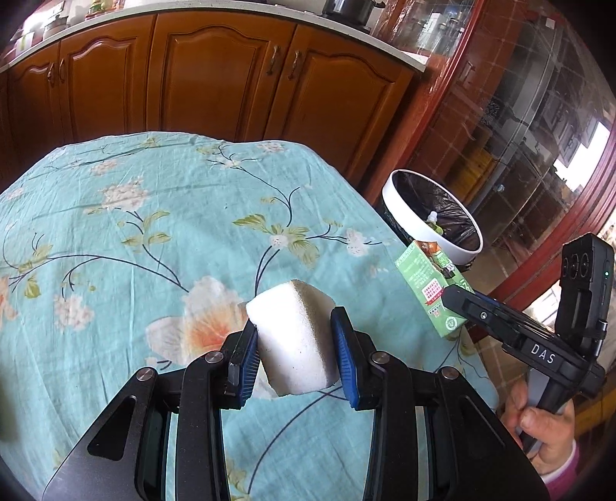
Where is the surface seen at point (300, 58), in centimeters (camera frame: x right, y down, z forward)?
(1.4, -62.1, 57.2)

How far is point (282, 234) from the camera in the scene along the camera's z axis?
0.786 feet

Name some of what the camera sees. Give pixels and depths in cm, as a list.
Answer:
- desk (153, 231): 19.7 cm
- white sponge block (296, 339): 9.0 cm

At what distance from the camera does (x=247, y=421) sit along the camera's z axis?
12.3cm

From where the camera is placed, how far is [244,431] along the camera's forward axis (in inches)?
4.61

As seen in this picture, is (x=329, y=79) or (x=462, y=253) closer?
(x=462, y=253)

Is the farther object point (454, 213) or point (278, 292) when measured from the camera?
point (454, 213)

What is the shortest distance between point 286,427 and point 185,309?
0.112 metres

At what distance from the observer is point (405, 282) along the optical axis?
244 mm

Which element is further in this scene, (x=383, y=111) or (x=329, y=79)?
(x=383, y=111)

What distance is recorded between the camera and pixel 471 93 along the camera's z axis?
1.622 ft

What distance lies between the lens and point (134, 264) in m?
0.169

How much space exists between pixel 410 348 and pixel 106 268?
11.05 inches

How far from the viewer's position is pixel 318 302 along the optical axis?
0.107 metres

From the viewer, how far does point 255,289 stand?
0.627ft

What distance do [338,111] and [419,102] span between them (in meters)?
0.334

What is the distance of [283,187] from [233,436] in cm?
26.9

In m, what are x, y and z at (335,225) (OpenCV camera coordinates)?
(0.045, -0.032, 0.272)
